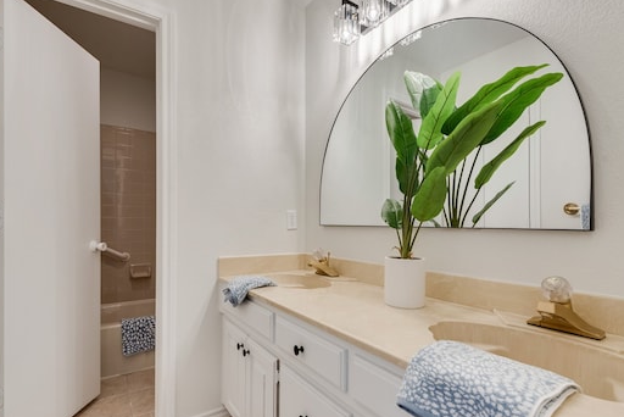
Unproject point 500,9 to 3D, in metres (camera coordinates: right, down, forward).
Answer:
(0.63, -0.67, 1.08)

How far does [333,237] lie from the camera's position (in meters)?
1.79

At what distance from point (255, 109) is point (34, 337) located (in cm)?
157

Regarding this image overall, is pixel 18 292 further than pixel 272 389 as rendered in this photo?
Yes

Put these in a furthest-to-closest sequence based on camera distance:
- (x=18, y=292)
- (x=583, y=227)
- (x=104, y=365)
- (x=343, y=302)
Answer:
(x=104, y=365)
(x=18, y=292)
(x=343, y=302)
(x=583, y=227)

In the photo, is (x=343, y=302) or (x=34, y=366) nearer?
(x=343, y=302)

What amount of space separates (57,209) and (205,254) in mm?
760

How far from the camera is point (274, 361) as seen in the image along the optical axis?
1.19m

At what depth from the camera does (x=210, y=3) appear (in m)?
1.77

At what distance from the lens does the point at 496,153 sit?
1.08m

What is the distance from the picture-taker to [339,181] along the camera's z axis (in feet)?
5.79

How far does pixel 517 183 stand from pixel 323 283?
0.93 metres

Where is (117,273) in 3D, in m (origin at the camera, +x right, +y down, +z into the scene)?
(-1.70, 0.58, 2.83)

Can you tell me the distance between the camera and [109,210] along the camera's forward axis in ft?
9.24

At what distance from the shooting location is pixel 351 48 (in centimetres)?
172

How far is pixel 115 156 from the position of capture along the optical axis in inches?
113

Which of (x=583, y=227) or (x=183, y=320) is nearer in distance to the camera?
(x=583, y=227)

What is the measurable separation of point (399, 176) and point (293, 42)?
4.38 ft

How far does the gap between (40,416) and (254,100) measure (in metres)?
1.90

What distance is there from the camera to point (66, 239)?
5.55ft

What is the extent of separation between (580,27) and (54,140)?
7.16 feet

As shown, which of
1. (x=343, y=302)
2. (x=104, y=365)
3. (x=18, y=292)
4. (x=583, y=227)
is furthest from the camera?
(x=104, y=365)

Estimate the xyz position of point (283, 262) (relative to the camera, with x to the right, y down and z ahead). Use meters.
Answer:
(-0.17, 0.33, 1.92)
